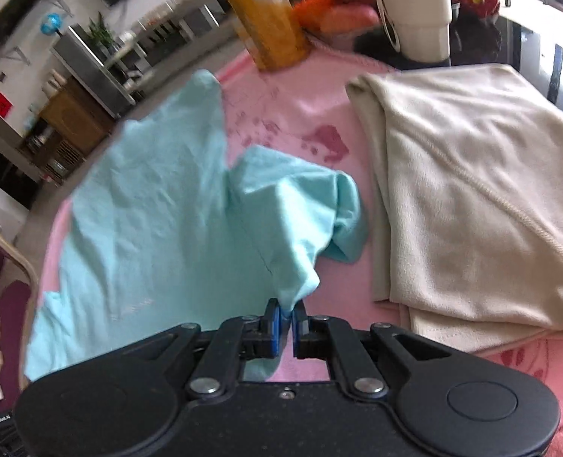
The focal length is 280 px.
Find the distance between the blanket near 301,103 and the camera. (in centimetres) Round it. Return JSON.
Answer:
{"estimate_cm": 30}
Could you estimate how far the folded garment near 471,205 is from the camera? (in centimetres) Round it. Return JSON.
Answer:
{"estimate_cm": 14}
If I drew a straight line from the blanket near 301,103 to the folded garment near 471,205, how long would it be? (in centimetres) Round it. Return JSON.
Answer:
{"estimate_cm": 23}
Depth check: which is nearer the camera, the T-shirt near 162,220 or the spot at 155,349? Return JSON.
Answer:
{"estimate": "spot at 155,349"}
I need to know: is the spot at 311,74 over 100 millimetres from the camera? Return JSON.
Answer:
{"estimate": true}
